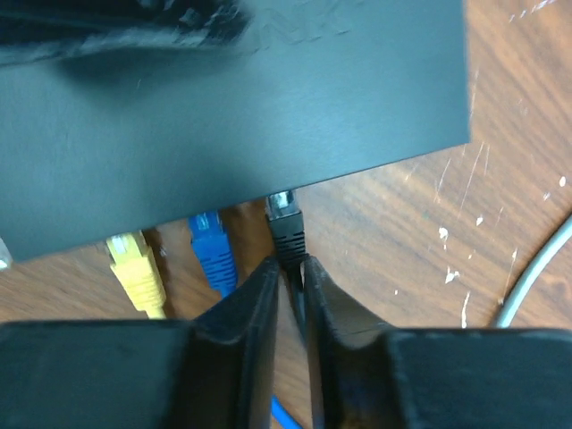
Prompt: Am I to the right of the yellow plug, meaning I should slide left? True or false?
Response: True.

